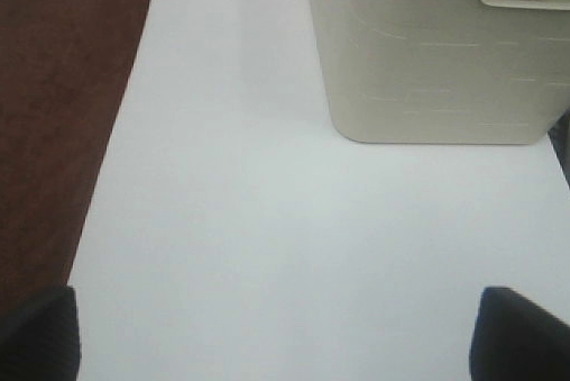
<question>Relative to the gripper, where exactly is the cream bin located at (x=446, y=56): left/right, above/below, ahead/behind? I need it in mm.</question>
<answer>Right: 134 millimeters, then up: 9 millimeters, then forward: 327 millimeters.</answer>
